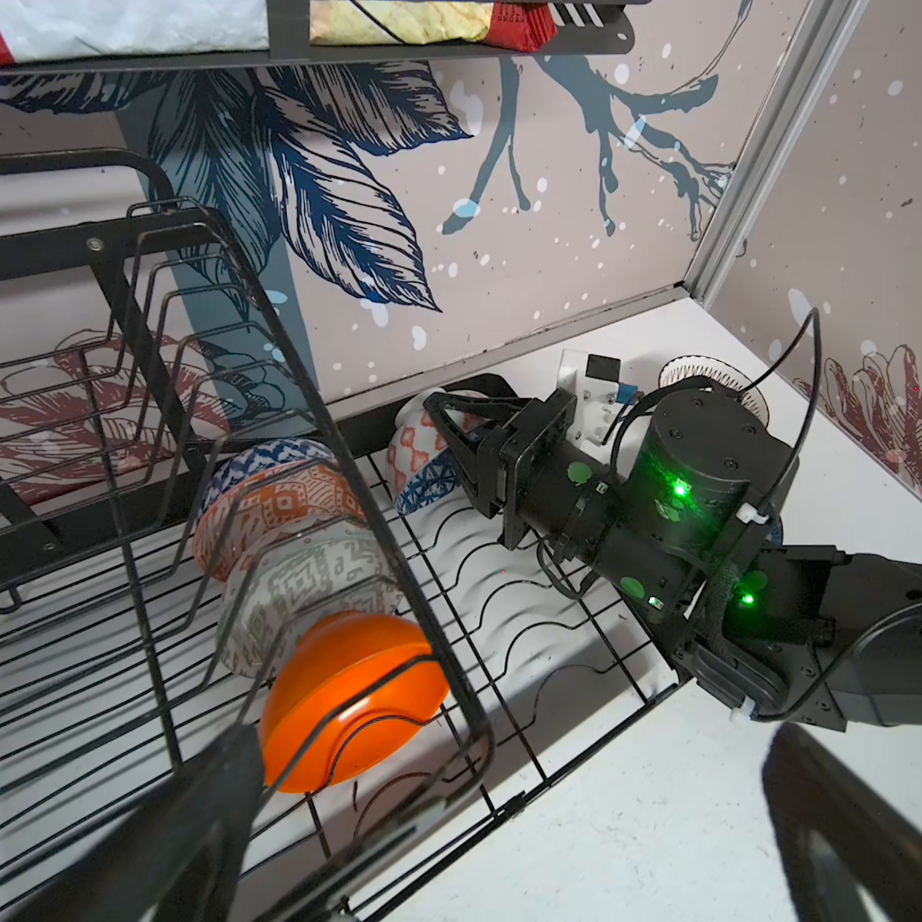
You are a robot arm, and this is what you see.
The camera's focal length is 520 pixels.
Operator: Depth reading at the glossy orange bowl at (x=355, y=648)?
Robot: 27.3 centimeters
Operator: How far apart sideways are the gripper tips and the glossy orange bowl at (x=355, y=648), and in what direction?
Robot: Left: 7.9 centimeters
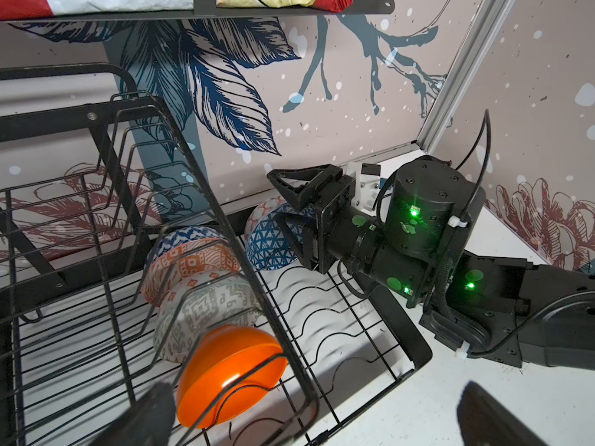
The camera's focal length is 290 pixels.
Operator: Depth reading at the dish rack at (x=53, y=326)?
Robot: 35.4 centimeters
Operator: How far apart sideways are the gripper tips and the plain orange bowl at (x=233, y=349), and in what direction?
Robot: Left: 7.1 centimeters
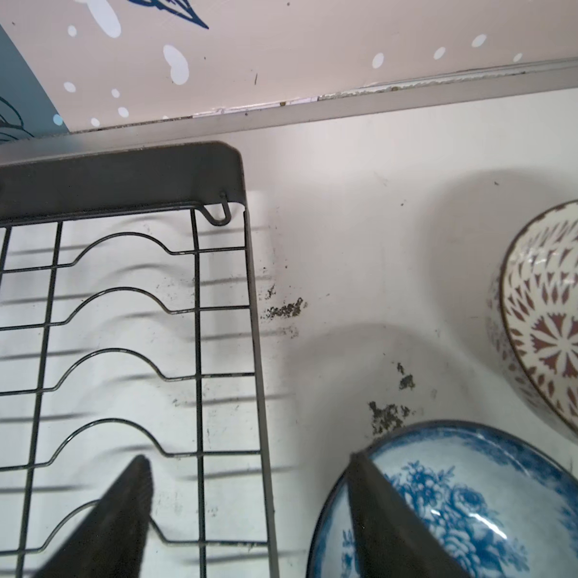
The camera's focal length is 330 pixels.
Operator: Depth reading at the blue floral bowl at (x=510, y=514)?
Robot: 14.6 centimeters
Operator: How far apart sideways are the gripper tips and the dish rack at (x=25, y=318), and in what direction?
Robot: Left: 14.2 centimeters
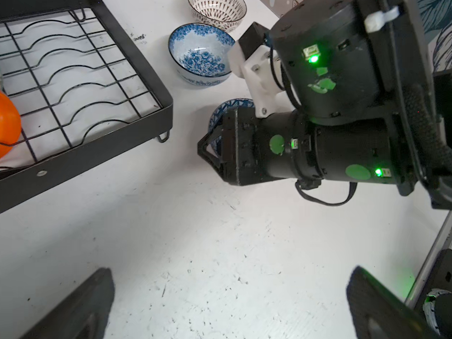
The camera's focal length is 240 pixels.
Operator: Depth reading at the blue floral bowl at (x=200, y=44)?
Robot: 43.9 centimeters
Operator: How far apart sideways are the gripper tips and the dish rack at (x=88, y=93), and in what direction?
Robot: Left: 19.5 centimeters
